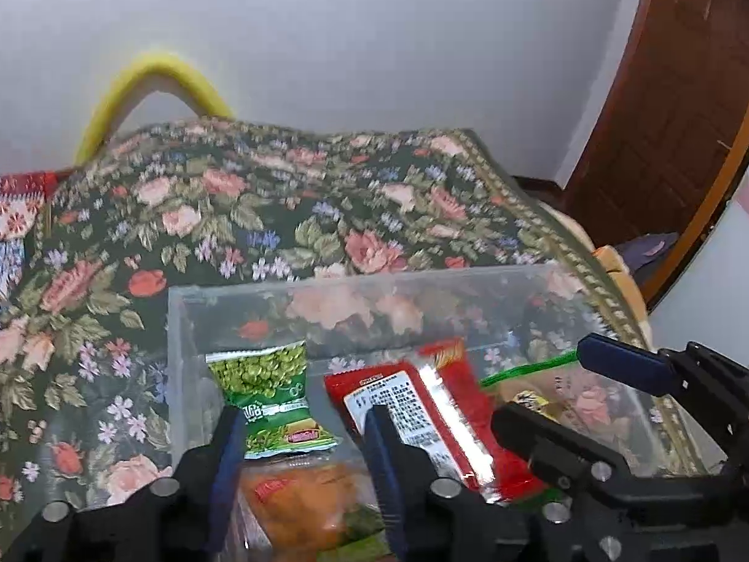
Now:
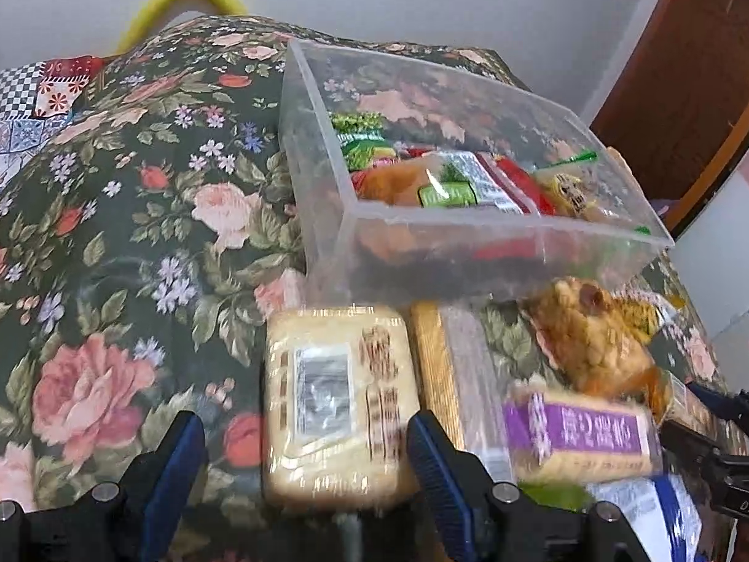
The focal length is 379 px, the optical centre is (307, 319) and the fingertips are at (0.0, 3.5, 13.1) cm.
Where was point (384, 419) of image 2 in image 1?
out of view
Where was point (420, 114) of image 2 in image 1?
[366, 306]
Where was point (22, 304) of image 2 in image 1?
out of view
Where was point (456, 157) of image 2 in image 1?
[384, 396]
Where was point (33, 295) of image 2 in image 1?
out of view
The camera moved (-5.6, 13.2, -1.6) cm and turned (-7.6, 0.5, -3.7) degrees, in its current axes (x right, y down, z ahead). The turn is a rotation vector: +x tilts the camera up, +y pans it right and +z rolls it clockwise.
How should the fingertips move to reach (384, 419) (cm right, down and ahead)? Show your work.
Same point in image 1: out of view, so can't triangulate
Estimated depth ~ 12.5 cm
Right of the camera = (x - centre x) * depth / focal length = (384 - 307) * 12.5 / 379 = 2.5 cm
Down from the camera = (y - centre y) * depth / focal length = (419 - 319) * 12.5 / 379 = 3.3 cm
Offset = (right, down, depth) - fingertips = (2.5, 3.3, 12.5) - (0.0, 3.5, 13.1) = (2.5, -0.2, -0.6) cm
Is that point where the fingertips would close? maybe
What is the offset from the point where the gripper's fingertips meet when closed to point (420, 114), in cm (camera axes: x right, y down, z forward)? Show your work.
Same point in image 1: (366, 306)
Lens distortion: too large to triangulate
Estimated depth ~ 24.7 cm
Right of the camera ~ 8.5 cm
Down from the camera ~ -15.5 cm
Offset = (right, down, depth) - fingertips = (8.5, -15.5, 24.7) - (0.0, 3.5, 13.1) = (8.5, -19.0, 11.6) cm
Is that point where the fingertips would close? no
